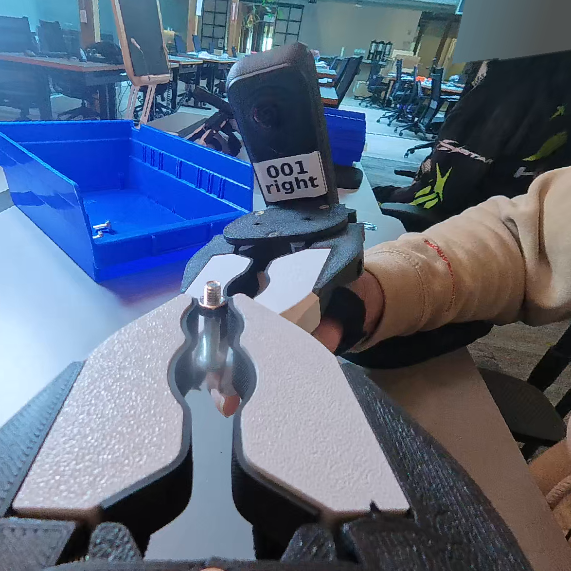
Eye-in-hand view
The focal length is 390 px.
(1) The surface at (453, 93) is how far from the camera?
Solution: Its depth is about 534.7 centimeters.
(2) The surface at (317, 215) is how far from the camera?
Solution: Its depth is about 23.5 centimeters.
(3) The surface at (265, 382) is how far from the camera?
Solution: Its depth is about 8.8 centimeters.
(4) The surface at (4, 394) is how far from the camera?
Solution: Its depth is about 23.2 centimeters.
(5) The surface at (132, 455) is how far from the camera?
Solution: Its depth is about 6.5 centimeters.
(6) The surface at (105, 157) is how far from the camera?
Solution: Its depth is about 59.7 centimeters.
